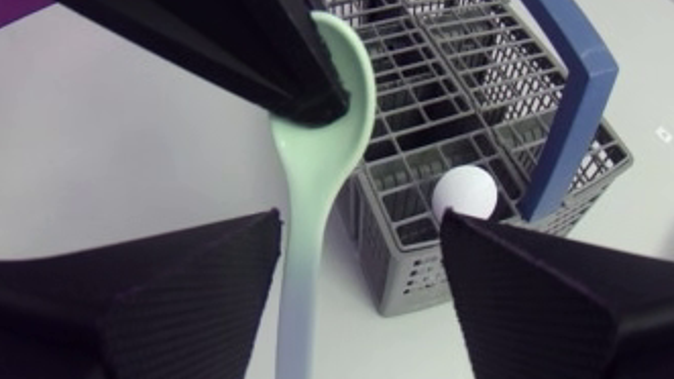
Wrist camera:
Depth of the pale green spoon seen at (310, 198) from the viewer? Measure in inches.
4.1 in
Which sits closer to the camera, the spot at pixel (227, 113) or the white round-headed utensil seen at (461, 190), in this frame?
the white round-headed utensil seen at (461, 190)
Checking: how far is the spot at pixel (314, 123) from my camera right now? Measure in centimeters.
10.0 cm
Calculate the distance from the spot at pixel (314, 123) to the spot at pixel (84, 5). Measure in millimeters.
56 mm
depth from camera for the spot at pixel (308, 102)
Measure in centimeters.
9.5 cm
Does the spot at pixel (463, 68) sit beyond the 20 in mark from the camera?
no
